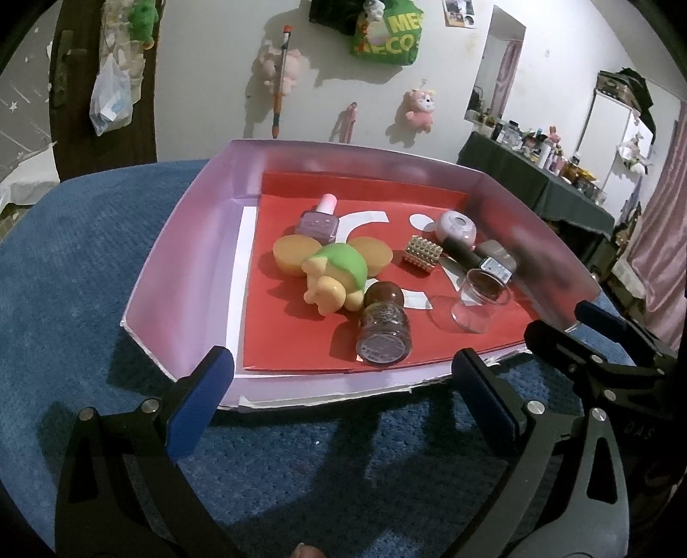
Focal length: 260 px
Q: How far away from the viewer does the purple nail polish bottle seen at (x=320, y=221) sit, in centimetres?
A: Maybe 22.0 cm.
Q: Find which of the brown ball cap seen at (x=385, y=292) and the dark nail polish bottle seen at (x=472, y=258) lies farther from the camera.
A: The dark nail polish bottle is farther.
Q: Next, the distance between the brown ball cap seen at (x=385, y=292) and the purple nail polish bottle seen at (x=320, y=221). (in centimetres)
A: Roughly 9.2 cm in a straight line.
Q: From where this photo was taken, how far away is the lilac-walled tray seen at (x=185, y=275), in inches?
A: Estimated at 5.1 in.
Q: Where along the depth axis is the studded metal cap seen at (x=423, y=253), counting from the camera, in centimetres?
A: 21.8 cm from the camera.
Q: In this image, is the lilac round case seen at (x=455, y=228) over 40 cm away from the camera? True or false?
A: False
